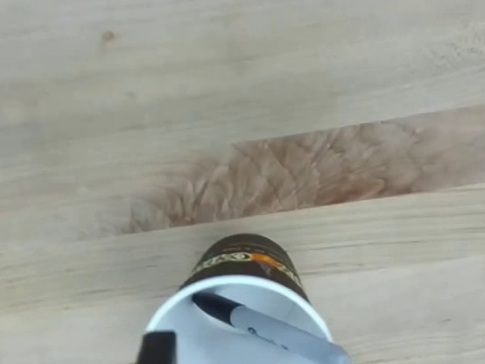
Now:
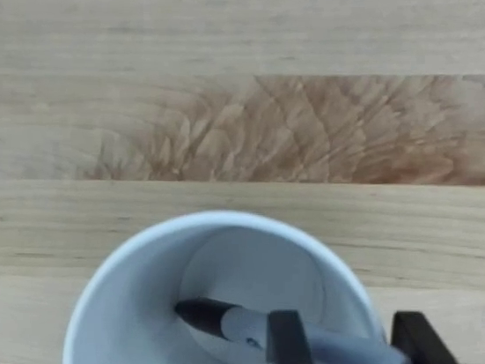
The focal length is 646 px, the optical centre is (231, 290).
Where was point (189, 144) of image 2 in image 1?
[194, 198]
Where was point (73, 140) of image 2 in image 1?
[110, 209]
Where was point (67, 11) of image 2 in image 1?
[87, 120]
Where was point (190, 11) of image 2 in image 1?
[178, 106]
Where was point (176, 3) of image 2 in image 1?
[166, 102]
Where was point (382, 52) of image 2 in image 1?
[321, 113]
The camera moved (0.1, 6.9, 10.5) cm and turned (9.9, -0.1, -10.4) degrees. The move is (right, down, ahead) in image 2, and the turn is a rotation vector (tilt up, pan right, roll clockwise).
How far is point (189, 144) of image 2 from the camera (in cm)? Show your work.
Match in image 1: (194, 198)
Lens distortion: small
With the camera's turn undone = (194, 198) rotated by (-9.9, 0.1, 10.4) degrees = (202, 305)
Shift in y = 305 - 144 = 161 px
Pixels from centre = 305 - 290 = 15 px
Depth = (focal length * move down - pixels from centre * move ahead) / shift = (646 * 6.9 - 15 * 10.5) / 161 = (4457.4 - 157.5) / 161 = 4299.9 / 161 = 26.7 cm
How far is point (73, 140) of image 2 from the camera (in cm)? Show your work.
Match in image 1: (110, 209)
Lens distortion: small
With the camera's turn undone = (110, 209) rotated by (-9.9, 0.1, 10.4) degrees = (119, 300)
Shift in y = 300 - 140 = 160 px
Pixels from centre = 300 - 290 = 10 px
Depth = (focal length * move down - pixels from centre * move ahead) / shift = (646 * 6.9 - 10 * 10.5) / 160 = (4457.4 - 105) / 160 = 4352.4 / 160 = 27.2 cm
